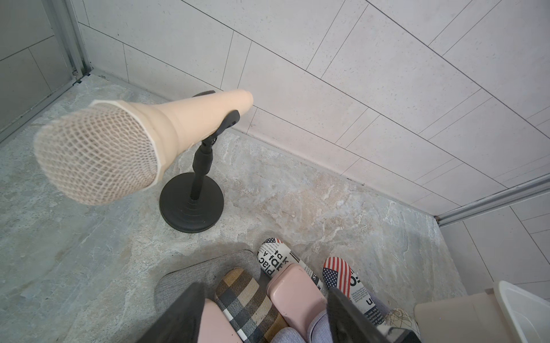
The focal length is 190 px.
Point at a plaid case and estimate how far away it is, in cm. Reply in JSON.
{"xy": [247, 297], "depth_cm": 26.9}
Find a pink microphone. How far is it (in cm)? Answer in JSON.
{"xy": [98, 154], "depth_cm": 8.6}
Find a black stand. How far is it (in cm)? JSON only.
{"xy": [192, 201], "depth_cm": 34.4}
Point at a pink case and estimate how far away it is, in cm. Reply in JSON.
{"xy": [294, 293], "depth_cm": 29.9}
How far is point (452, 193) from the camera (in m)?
0.607
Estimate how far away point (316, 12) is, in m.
0.331
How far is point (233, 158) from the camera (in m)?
0.449
